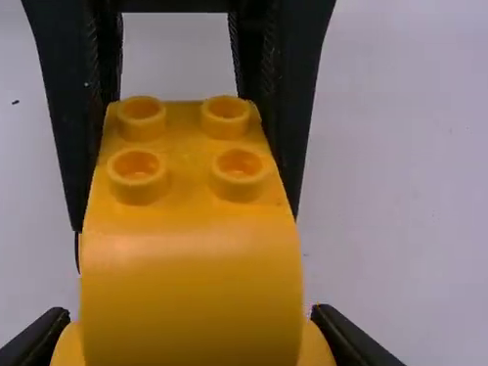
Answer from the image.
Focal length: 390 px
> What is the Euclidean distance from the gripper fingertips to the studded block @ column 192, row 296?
It measures 38 mm.
